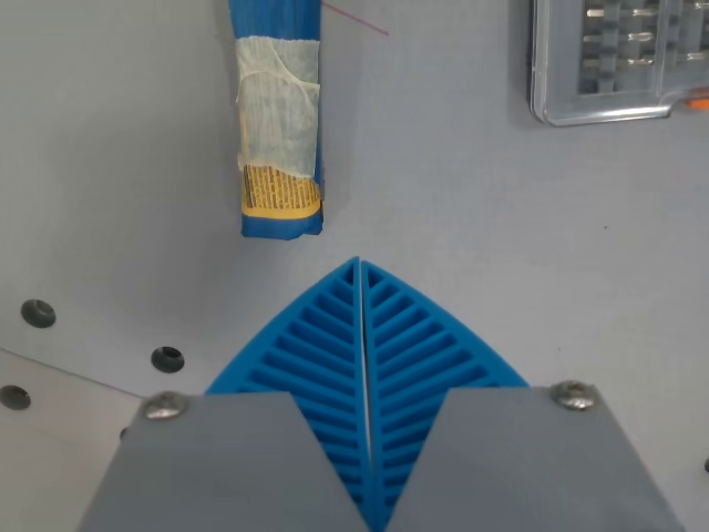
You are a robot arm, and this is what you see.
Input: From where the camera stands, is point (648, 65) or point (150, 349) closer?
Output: Going with point (648, 65).
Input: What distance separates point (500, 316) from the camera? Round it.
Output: Maybe 14 inches.
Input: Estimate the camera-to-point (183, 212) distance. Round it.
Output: About 13 inches.
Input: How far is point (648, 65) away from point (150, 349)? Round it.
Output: Best guess: 11 inches.
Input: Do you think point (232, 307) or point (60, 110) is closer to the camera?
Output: Point (60, 110), I think.
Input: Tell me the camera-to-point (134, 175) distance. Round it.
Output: 13 inches.
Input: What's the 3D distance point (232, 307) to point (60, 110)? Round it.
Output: I'd say 5 inches.
